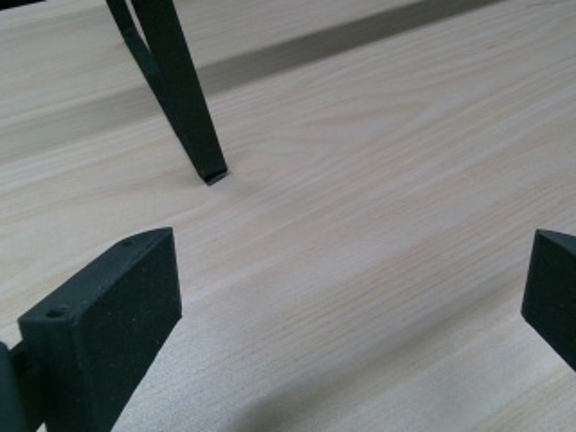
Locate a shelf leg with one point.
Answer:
(179,99)

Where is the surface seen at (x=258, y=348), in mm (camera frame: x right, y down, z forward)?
(-14, 63, 189)

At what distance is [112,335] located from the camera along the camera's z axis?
2.84 inches

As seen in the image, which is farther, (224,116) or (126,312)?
(224,116)

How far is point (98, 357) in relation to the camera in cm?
6.8

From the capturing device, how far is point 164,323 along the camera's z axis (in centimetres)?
9.2

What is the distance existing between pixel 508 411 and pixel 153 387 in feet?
0.507

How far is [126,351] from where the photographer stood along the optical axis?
0.253 ft

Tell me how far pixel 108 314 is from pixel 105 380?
0.012 m

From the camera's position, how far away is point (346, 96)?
32.3 cm

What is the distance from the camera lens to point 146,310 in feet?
0.275

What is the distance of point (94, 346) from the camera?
68 millimetres

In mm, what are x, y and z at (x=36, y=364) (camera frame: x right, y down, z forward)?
(-40, 24, 65)

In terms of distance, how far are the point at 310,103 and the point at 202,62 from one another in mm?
132

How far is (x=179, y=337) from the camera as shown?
0.646ft

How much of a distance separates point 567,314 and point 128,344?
0.298 ft
